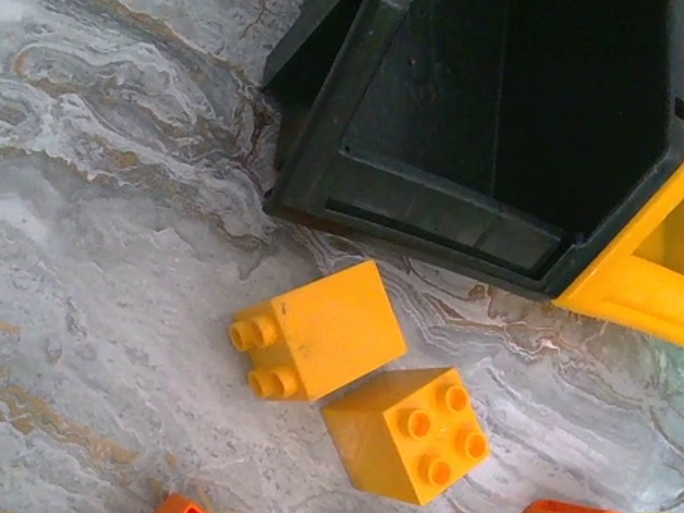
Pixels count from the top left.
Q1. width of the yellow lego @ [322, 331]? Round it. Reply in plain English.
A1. Side to side, the width of the yellow lego @ [322, 331] is about 0.03 m.

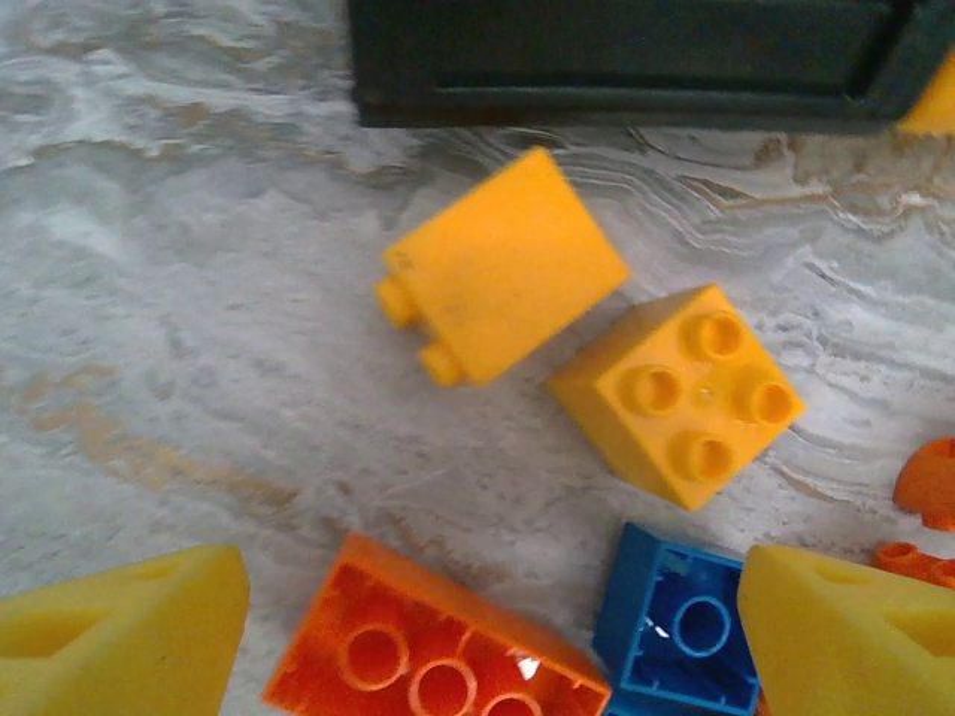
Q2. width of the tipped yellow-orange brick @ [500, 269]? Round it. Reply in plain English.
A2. Side to side, the width of the tipped yellow-orange brick @ [500, 269] is about 0.04 m.

